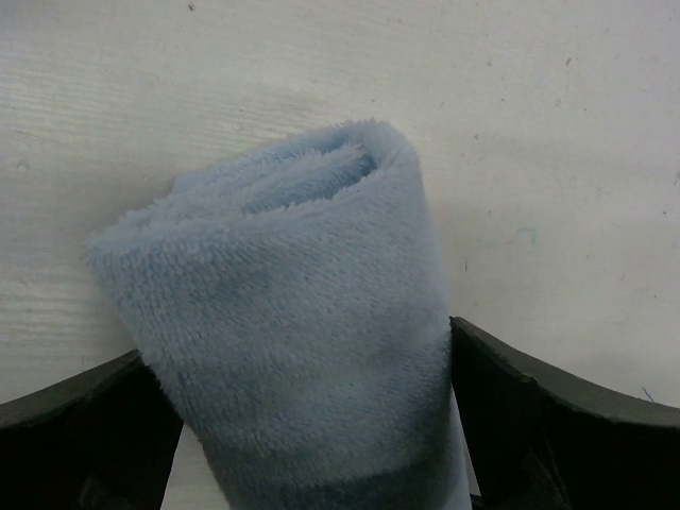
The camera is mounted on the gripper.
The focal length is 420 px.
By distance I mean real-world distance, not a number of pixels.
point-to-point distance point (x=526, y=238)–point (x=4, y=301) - 205 mm.
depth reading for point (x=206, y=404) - 92 mm.
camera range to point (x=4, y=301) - 128 mm.
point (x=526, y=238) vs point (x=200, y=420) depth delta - 102 mm.
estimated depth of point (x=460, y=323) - 134 mm.
